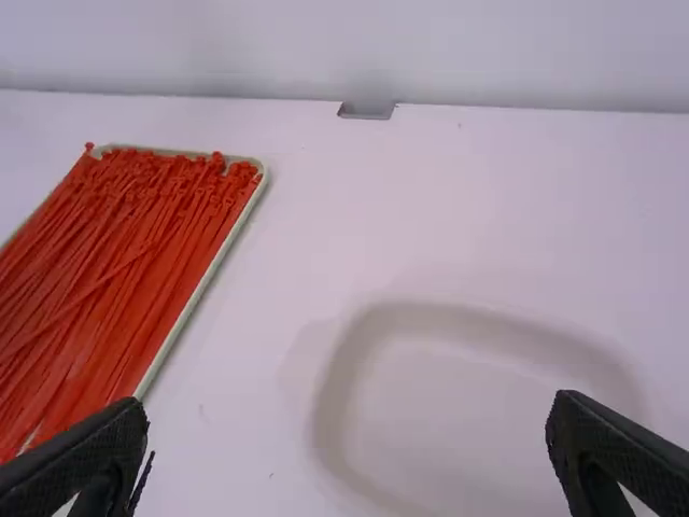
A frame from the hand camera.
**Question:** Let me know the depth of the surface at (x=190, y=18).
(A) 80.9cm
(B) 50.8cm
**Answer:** B

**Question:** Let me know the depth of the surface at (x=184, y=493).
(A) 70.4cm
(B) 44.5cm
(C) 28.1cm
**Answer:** C

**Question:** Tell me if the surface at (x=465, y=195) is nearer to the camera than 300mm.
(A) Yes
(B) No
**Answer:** B

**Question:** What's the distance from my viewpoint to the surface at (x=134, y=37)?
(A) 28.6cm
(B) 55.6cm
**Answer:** B

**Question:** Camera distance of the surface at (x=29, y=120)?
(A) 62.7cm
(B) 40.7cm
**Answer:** A

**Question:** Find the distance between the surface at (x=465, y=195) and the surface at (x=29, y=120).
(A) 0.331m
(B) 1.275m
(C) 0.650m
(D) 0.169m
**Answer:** C

